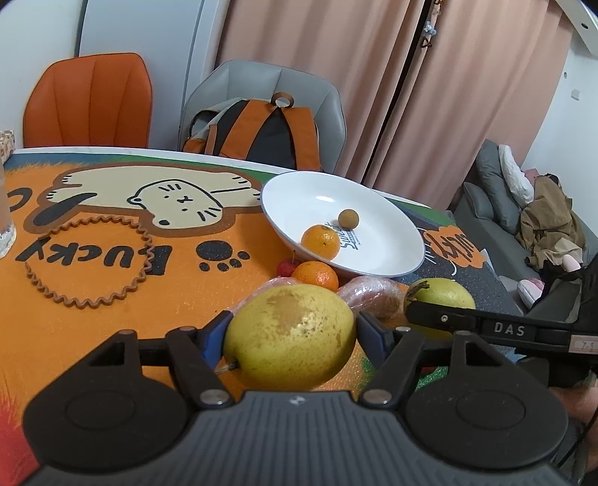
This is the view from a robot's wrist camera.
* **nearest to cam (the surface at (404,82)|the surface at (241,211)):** the surface at (241,211)
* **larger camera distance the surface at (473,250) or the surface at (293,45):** the surface at (293,45)
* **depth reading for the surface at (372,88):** 1280 mm
